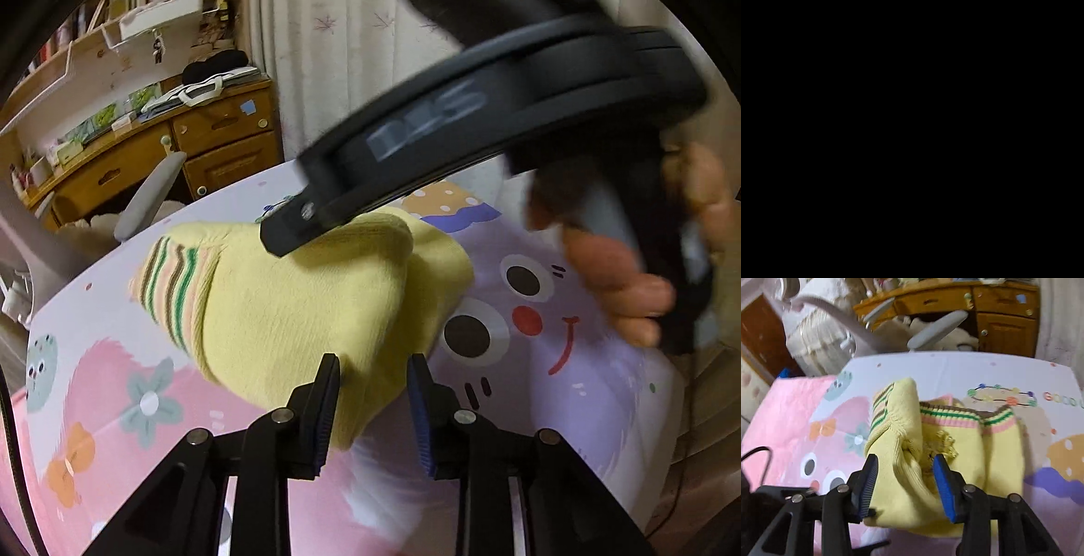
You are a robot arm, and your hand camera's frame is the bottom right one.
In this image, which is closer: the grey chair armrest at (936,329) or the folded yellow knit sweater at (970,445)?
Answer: folded yellow knit sweater
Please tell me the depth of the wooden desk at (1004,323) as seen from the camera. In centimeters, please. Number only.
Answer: 64.3
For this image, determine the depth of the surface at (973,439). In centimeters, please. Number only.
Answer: 17.7
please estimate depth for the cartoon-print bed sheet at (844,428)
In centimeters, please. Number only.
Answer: 33.3
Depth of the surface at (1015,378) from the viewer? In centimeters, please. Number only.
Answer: 26.1
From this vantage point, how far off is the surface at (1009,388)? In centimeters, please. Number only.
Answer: 25.3
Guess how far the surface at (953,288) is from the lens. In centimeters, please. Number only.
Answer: 60.0
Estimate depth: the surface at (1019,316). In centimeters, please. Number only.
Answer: 55.8
